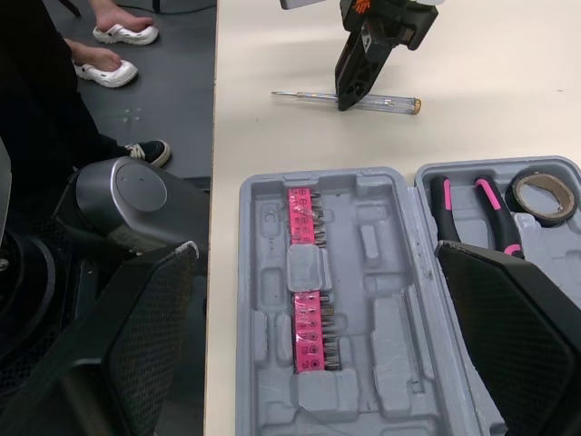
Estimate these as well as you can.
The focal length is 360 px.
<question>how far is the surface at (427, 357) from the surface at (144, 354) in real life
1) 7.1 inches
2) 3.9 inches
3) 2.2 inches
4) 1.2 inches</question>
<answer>1</answer>
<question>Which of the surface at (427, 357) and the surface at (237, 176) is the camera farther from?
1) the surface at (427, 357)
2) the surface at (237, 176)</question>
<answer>2</answer>
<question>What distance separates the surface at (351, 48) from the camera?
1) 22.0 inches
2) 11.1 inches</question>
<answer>2</answer>
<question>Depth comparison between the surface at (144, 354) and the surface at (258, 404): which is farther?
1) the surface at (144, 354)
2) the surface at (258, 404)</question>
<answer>2</answer>
